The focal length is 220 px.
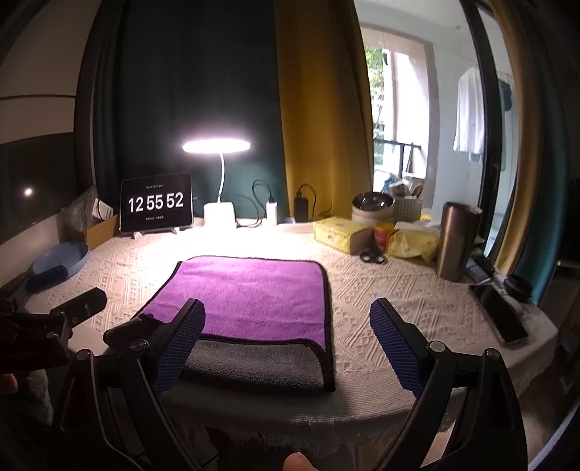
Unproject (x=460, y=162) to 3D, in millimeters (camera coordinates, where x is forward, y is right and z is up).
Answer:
(1844, 1928, 825)

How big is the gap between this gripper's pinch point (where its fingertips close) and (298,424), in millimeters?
150

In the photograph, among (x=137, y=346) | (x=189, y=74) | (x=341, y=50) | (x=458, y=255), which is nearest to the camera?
(x=137, y=346)

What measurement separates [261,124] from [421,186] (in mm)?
509

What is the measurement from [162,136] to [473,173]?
276.4 centimetres

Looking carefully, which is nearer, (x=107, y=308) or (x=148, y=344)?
(x=148, y=344)

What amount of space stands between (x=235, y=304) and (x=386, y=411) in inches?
10.45

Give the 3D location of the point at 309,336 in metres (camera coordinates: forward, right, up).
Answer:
(0.275, 0.028, -0.132)

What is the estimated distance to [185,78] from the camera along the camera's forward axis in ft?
1.705

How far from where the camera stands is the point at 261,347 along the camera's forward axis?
0.251m

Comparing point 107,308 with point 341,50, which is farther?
point 341,50

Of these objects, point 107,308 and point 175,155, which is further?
point 175,155

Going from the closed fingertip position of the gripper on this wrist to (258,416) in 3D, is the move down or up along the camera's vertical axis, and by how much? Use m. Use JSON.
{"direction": "down", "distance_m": 0.143}

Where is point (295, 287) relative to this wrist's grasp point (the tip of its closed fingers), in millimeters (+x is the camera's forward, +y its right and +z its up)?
(254, 12, -52)

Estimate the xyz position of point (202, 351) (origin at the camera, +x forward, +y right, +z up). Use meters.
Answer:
(0.231, -0.104, -0.141)

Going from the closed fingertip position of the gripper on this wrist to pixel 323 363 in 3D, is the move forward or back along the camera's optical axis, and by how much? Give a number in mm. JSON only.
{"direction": "forward", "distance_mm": 85}

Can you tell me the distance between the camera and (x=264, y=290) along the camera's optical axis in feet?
1.233

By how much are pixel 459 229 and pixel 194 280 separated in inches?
20.31

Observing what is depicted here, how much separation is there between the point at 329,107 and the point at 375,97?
208.2cm

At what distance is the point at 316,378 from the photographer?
198 millimetres

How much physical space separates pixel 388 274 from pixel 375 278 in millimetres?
35

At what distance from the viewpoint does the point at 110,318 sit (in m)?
0.266

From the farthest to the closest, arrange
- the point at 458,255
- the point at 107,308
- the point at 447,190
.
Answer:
the point at 447,190
the point at 458,255
the point at 107,308

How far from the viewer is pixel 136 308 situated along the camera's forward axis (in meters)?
0.303

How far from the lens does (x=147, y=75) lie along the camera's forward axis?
48.8cm

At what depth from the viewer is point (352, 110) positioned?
1.770 feet

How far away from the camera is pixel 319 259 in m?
0.489
